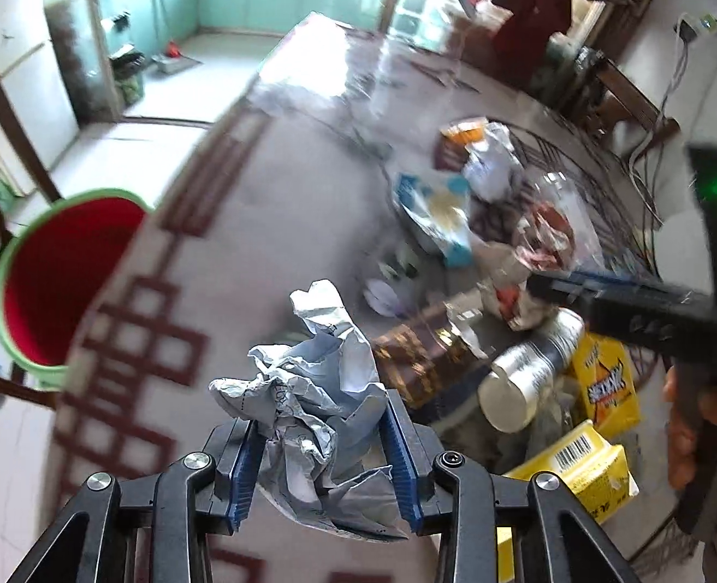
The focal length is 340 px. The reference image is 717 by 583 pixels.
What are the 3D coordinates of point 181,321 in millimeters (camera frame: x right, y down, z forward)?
(-117, 19, 200)

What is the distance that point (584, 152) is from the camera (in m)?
0.53

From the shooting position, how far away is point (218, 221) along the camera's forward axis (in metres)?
0.24

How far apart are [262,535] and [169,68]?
2.34 meters

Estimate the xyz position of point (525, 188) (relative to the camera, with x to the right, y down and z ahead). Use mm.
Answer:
(214, -130, 375)

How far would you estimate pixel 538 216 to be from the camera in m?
0.28

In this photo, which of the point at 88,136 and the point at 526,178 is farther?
the point at 88,136

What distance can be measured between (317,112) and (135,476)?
379 mm

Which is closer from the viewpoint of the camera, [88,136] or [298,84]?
[298,84]

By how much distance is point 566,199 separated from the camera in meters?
0.30

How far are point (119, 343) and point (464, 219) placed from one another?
0.29 m

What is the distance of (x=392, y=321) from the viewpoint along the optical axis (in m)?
0.24

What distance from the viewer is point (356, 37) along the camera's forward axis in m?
0.50

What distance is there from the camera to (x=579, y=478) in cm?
16.5

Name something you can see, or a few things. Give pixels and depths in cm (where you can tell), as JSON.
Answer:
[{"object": "brown box", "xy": [414, 357], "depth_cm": 20.2}, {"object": "crumpled white paper ball", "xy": [315, 385]}]

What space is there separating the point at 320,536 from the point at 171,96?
2.02 m

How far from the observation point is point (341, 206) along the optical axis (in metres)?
0.28

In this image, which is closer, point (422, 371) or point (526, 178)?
point (422, 371)
